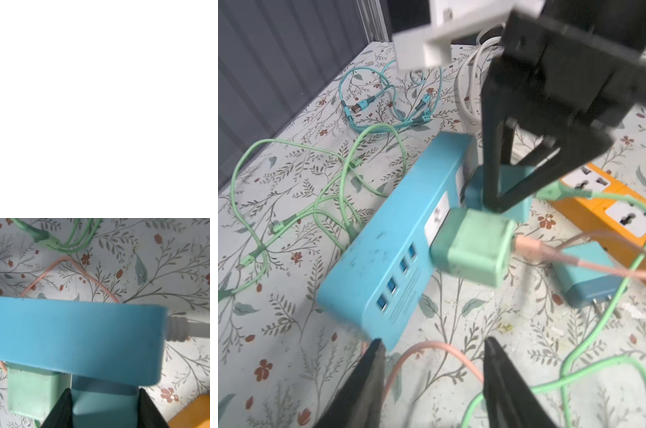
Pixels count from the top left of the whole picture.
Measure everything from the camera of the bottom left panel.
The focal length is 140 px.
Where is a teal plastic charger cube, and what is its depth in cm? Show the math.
Pixel: (104, 411)
Edges: (72, 409), (137, 412)
Span in pixels = sqrt((137 - 72)^2 + (412 - 409)^2) = 65 px
Real span ≈ 3.6 cm
Depth = focal length * real span / span in pixels = 140 * 3.6 / 65 = 7.8 cm
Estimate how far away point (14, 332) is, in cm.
7.3
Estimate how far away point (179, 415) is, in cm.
15.5
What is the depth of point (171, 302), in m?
0.147
